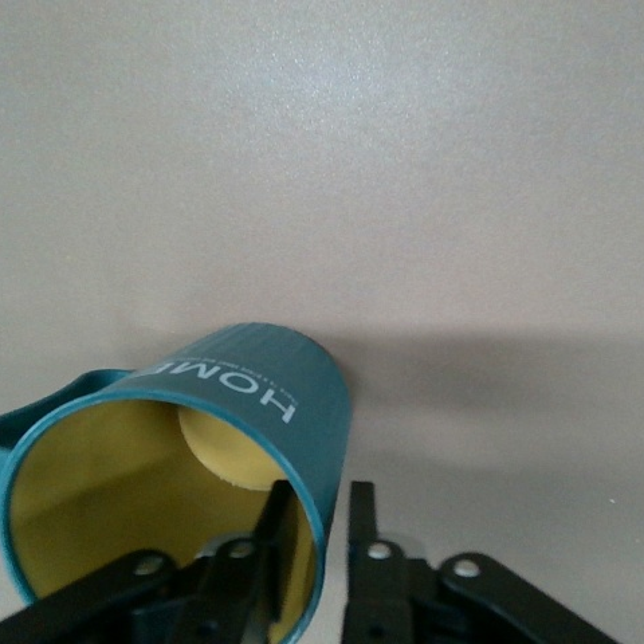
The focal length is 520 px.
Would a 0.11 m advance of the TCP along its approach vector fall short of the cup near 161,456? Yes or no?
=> no
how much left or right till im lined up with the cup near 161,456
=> 0.069 m to the left
